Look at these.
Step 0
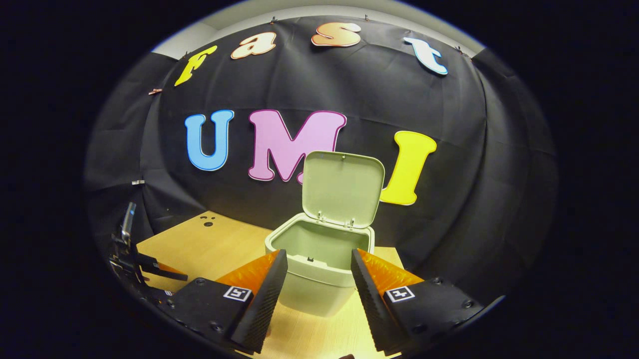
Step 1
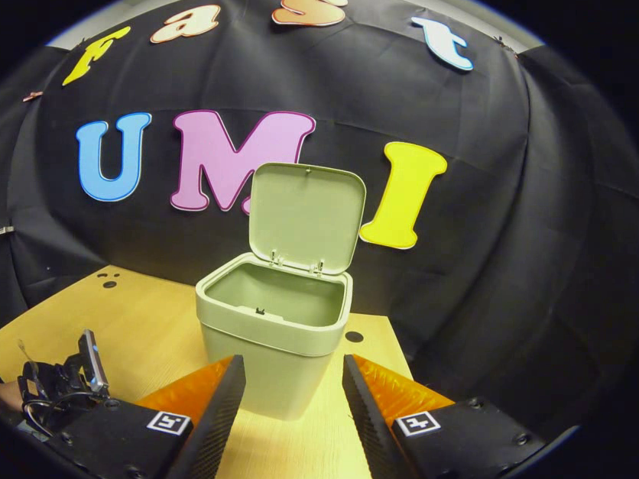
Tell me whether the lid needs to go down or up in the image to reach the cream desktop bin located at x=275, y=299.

down

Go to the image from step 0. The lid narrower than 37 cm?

yes

